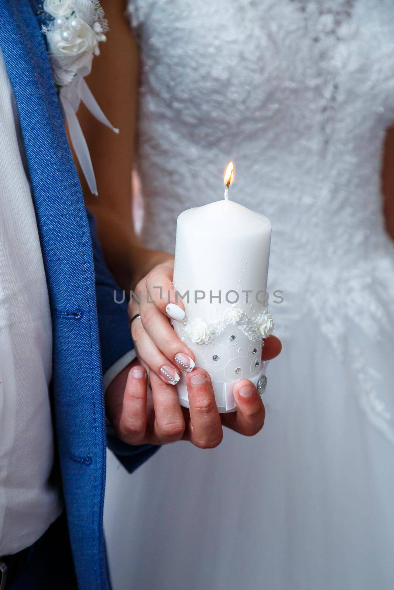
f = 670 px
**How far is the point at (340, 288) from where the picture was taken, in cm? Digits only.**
79.0

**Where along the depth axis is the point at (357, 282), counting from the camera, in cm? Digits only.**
79.5

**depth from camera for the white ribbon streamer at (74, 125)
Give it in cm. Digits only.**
57.9

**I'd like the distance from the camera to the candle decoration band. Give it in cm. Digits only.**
46.9

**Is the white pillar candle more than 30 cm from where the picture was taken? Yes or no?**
Yes

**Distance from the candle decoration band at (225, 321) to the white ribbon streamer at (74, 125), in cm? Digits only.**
23.5

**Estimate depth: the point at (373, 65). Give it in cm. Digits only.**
77.3

